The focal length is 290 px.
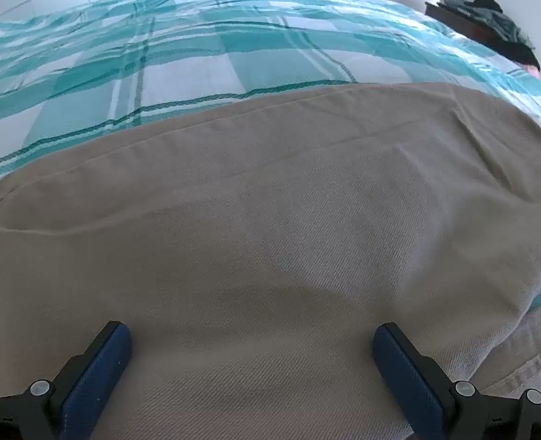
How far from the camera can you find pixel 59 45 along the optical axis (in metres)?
0.35

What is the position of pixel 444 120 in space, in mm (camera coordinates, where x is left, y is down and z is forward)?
(-148, -86, 204)

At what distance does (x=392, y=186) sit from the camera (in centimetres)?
14.4

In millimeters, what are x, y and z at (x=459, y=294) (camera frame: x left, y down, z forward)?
(-85, 31, 107)

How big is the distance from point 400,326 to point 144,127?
0.568 feet

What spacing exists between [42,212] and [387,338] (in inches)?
6.54

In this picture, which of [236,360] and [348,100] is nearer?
[236,360]

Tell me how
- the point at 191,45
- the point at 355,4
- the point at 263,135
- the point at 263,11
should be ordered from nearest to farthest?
the point at 263,135
the point at 191,45
the point at 263,11
the point at 355,4

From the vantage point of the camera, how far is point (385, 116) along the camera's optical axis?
18.8 cm

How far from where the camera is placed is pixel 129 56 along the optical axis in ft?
0.81

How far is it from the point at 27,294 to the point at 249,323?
0.10 m

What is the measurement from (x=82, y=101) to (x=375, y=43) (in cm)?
34.7

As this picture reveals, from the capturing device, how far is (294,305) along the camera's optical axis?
0.10 meters

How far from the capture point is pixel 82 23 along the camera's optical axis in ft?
1.61

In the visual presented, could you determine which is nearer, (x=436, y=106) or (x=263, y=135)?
(x=263, y=135)

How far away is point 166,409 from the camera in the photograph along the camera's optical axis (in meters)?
0.07

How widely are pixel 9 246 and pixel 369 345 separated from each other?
0.571 feet

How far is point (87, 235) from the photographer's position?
0.369ft

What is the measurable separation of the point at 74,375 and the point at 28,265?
0.07 m

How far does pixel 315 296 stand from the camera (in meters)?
0.10

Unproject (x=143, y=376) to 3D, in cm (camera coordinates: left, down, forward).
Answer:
(4.2, 5.2, 8.0)

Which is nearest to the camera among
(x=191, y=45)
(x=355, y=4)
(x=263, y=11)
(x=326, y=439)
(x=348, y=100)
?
(x=326, y=439)

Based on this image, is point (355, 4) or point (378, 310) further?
point (355, 4)
